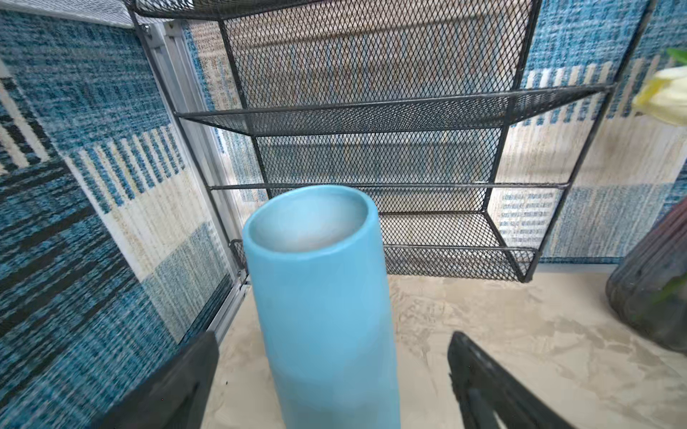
Relative to the jaws, the side-to-side position of the blue vase at column 323, row 297 is 2 millimetres to the left.
For the arm to point straight at the blue vase at column 323, row 297, its up/down shift in the gripper's own frame is 8 millimetres up.
